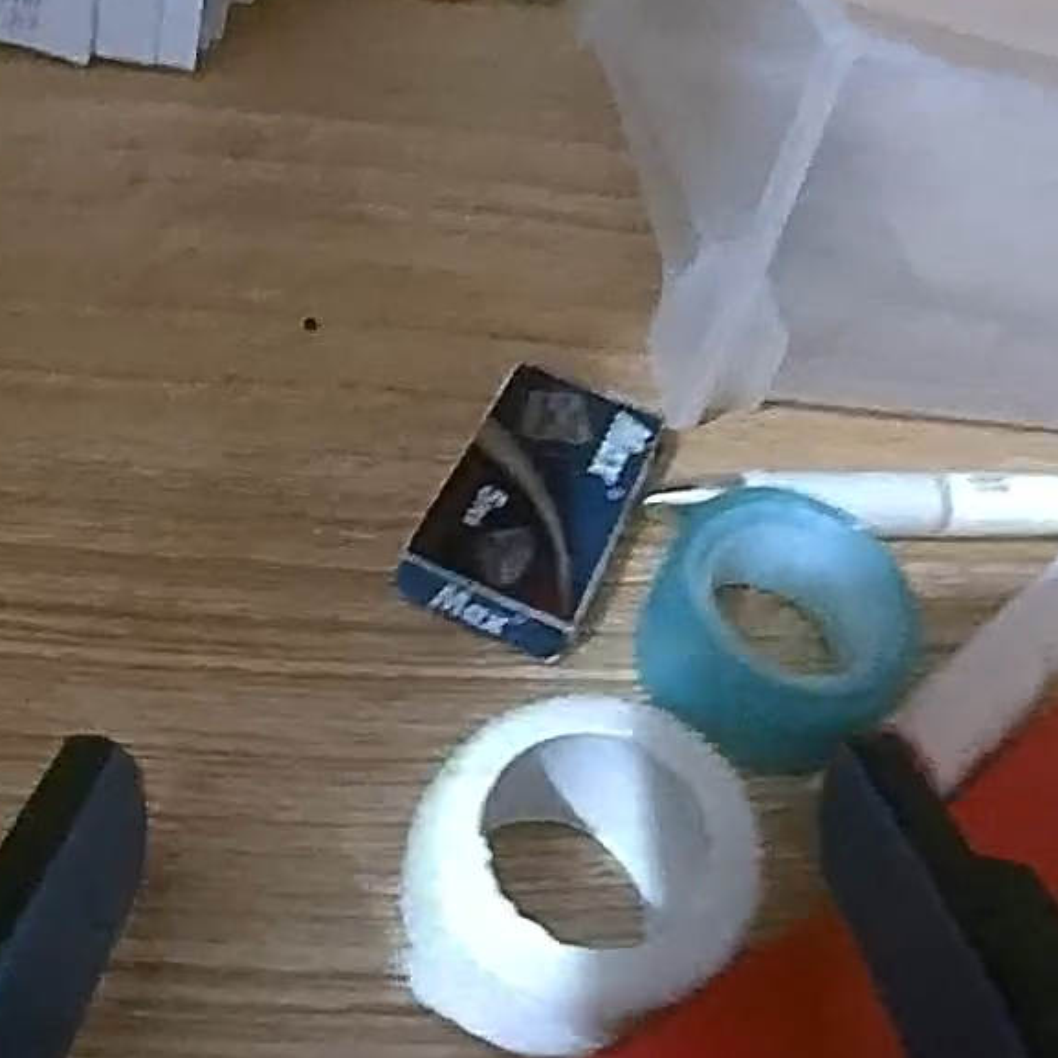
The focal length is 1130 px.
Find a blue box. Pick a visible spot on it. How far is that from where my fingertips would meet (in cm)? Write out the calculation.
Where the fingertips would meet: pixel (482, 754), depth ≈ 13.1 cm
Blue box: pixel (510, 554), depth ≈ 16.2 cm
Forward = object depth - fingertip depth = 16.2 - 13.1 = 3.1 cm
Right of the fingertips ≈ 0.4 cm
Down from the fingertips ≈ -2.1 cm
Straight-line distance = √(forward² + right² + down²) = √(3.1² + 0.4² + (-2.1)²) = 3.8 cm
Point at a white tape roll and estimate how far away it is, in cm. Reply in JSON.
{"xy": [613, 769], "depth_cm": 13.0}
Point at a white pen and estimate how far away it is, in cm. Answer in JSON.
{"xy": [899, 505], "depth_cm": 18.0}
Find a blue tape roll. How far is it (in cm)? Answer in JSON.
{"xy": [776, 719], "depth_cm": 14.4}
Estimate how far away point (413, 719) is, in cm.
15.0
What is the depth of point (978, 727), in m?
0.147
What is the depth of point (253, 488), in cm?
17.1
